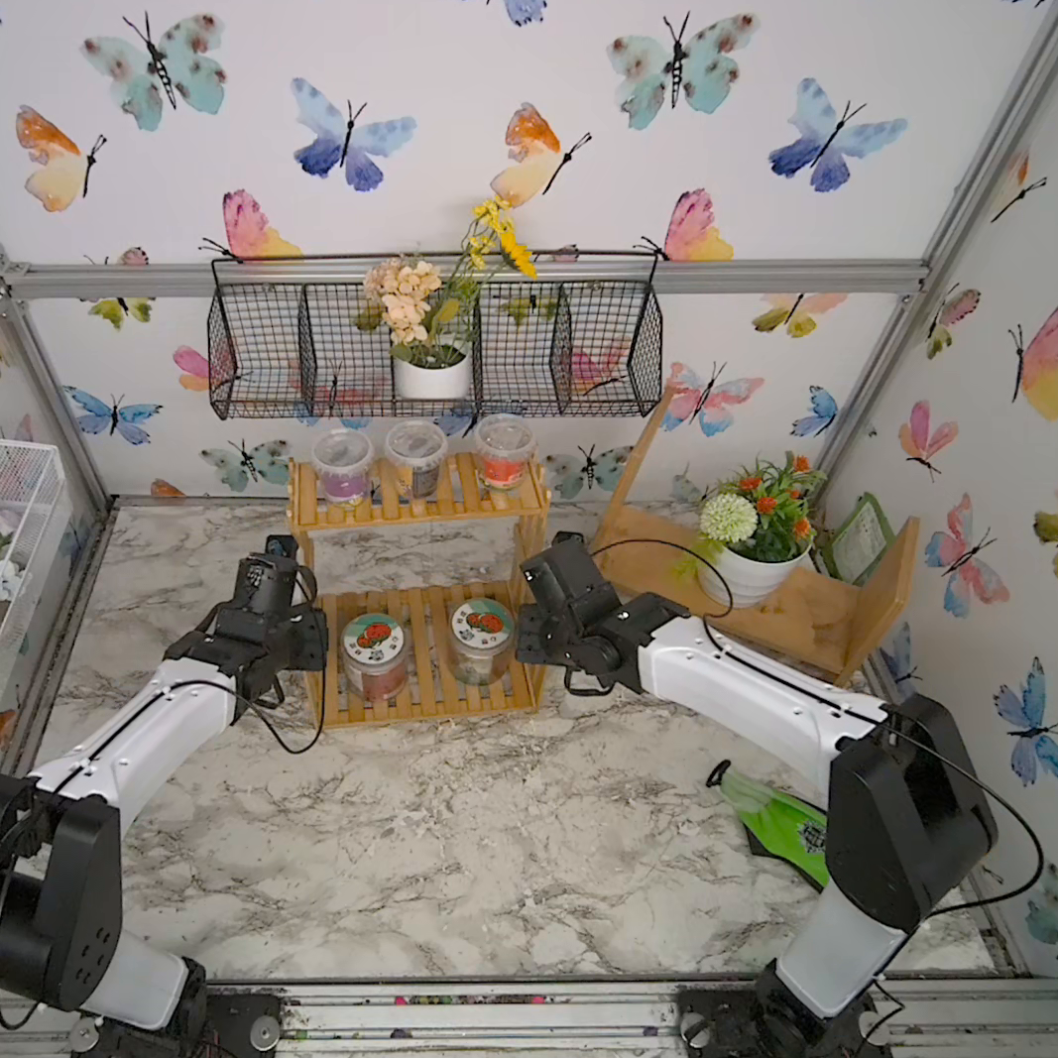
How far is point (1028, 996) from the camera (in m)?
0.786
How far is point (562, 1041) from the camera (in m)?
0.752
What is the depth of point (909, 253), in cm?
94.9
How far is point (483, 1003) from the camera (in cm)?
78.4
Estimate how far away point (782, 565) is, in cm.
91.7
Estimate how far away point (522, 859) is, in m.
0.869
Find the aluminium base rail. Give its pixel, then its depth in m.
(941, 1032), 0.764 m
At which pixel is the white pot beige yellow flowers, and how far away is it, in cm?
(426, 307), 83.8 cm
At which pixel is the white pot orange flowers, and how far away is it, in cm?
(756, 536), 91.4 cm
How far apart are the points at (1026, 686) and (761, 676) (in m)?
0.504
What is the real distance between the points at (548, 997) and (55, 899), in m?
0.553
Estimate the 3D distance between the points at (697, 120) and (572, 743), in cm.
74.6
